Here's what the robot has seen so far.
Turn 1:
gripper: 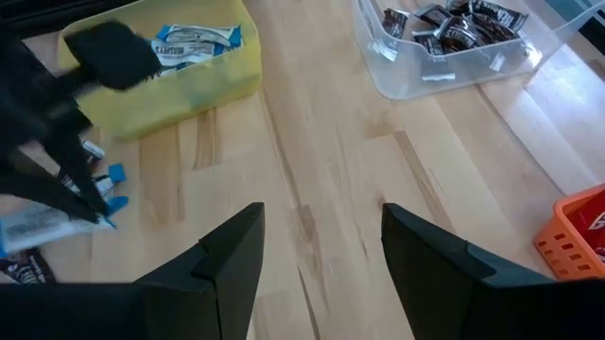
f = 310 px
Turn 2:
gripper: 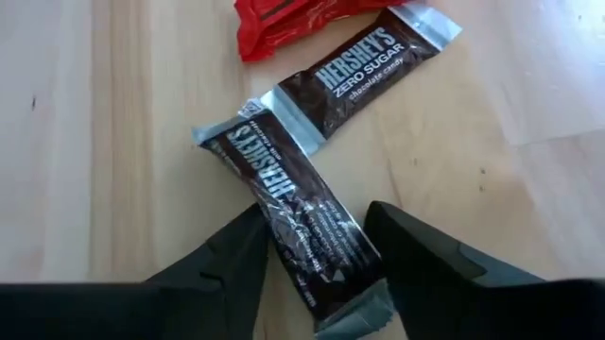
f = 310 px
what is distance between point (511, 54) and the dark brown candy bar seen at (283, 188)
10.2 cm
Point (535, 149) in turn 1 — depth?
27.7 cm
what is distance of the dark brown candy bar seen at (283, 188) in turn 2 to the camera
8.4 cm
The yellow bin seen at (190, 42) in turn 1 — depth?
33.7 cm
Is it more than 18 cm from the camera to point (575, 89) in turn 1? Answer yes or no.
yes
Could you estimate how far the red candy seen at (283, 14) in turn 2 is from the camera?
10.8 cm
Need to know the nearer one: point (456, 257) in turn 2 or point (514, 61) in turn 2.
point (456, 257) in turn 2
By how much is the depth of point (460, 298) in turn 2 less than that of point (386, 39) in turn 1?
19.3 cm
